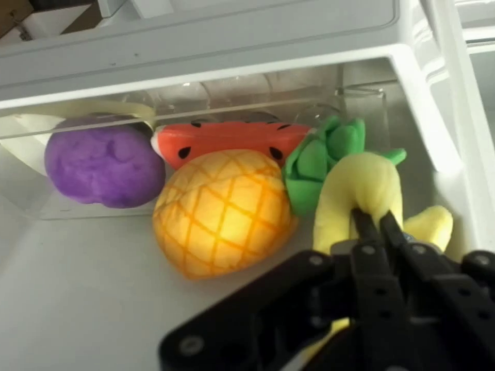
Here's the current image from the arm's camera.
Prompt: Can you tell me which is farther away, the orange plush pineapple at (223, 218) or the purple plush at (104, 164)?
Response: The purple plush

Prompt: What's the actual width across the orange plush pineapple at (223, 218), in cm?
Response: 8.7 centimeters

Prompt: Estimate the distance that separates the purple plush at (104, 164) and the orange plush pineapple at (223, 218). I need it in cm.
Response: 11.2 centimeters

